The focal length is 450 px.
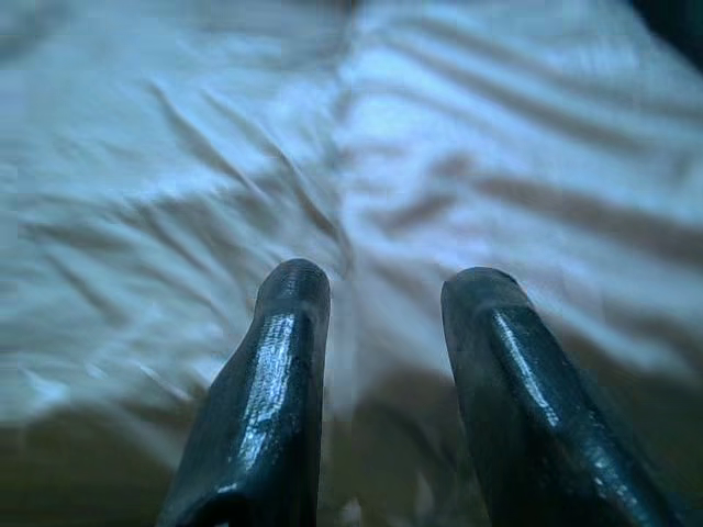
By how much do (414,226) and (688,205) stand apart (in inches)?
7.39

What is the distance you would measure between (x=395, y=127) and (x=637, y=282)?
0.248 m

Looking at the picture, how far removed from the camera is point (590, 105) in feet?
1.338

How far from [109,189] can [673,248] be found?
537 millimetres

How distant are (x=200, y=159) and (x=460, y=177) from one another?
33.0 centimetres

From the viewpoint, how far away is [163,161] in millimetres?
533

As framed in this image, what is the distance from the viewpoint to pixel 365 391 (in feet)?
0.886

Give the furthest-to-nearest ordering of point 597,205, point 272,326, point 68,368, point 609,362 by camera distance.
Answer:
point 68,368
point 597,205
point 609,362
point 272,326

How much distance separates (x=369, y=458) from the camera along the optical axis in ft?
0.966

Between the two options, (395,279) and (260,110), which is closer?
(395,279)

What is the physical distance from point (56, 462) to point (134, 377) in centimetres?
8.6

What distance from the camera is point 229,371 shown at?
6.5 centimetres

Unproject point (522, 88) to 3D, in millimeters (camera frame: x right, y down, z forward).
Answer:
(166, -176, 439)

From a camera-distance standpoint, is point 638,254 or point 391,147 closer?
point 638,254

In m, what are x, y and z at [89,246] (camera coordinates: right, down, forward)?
(-0.275, -0.017, 0.447)

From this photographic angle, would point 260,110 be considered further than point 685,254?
Yes

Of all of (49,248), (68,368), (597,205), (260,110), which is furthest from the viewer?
(260,110)

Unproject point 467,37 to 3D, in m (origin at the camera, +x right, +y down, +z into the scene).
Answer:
(0.129, -0.263, 0.511)

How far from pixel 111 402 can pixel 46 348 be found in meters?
0.088

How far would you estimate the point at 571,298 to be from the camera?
274 millimetres

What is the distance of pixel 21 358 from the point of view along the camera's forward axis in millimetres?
371

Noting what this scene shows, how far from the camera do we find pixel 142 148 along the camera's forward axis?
554 millimetres

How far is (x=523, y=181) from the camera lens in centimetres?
34.0
